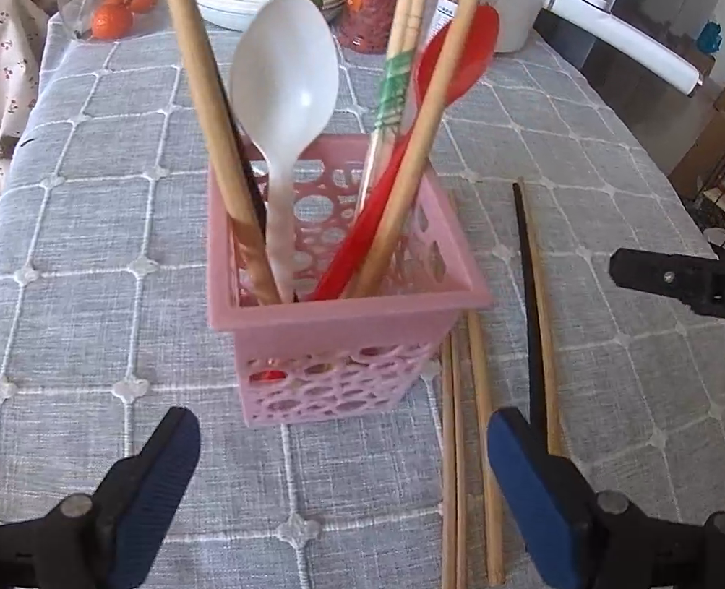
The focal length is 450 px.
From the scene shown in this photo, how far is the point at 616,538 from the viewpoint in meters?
0.062

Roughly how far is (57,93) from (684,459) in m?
0.533

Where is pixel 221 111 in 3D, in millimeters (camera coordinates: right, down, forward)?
(-36, -47, 104)

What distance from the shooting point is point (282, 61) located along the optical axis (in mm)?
125

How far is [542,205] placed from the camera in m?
0.308

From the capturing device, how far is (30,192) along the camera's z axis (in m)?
0.221

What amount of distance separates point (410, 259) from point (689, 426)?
0.232m

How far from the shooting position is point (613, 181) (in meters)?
0.352

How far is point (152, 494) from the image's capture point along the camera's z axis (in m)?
0.077

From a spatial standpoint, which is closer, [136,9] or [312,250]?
[312,250]

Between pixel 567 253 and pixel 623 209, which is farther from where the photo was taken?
pixel 623 209

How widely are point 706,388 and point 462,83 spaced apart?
27.5 cm

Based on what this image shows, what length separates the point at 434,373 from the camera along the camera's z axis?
0.708 feet

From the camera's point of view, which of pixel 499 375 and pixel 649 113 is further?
pixel 649 113

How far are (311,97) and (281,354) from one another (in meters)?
0.082

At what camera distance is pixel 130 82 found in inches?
11.69

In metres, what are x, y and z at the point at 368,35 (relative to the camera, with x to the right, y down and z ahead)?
(0.008, -0.242, 0.365)
